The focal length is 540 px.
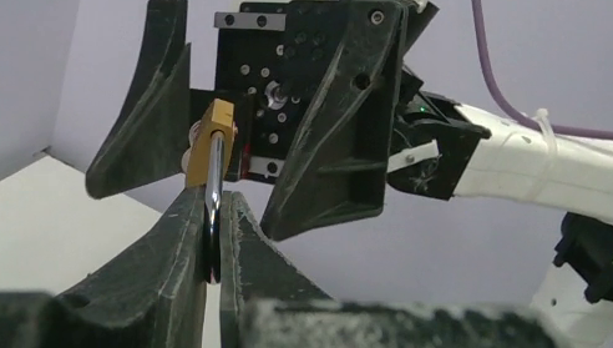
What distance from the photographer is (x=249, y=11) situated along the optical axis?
292mm

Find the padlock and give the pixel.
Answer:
(212, 150)

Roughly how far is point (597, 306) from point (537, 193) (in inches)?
5.92

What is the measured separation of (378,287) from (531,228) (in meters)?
0.255

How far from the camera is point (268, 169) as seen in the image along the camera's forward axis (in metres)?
0.297

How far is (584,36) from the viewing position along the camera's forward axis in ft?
2.513

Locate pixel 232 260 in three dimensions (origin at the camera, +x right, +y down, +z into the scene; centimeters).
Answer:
(-1.3, 1.5, 9.3)

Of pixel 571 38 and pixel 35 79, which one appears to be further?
pixel 35 79

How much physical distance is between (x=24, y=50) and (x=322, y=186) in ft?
2.397

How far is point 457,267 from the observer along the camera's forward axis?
0.900m

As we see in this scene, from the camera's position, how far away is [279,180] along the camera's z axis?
0.218 metres

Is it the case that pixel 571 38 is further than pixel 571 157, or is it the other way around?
pixel 571 38

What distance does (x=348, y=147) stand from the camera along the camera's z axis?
25.3cm

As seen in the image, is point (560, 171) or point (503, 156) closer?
point (503, 156)

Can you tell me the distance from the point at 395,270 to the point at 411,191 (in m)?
0.574

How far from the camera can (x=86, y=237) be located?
2.632ft

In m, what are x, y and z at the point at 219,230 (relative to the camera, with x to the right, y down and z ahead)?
(-0.018, 0.011, 0.111)

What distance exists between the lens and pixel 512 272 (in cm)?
88.4
